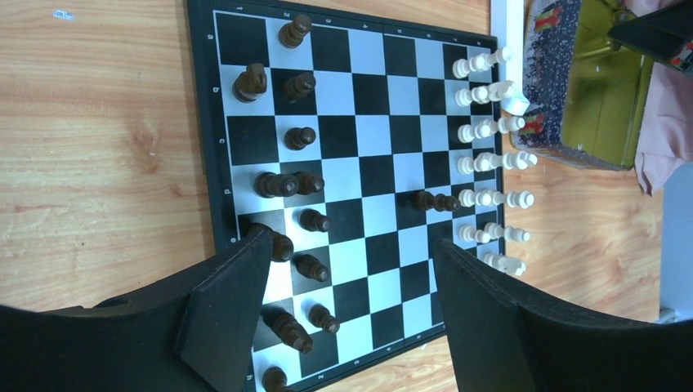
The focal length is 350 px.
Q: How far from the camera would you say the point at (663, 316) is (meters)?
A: 0.652 m
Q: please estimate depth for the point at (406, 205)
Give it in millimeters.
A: 297 mm
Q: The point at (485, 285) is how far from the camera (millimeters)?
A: 91 mm
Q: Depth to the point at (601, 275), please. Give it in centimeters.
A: 51.0 cm
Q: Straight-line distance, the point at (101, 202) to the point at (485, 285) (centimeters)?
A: 21.3 cm
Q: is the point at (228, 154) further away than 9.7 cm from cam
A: yes
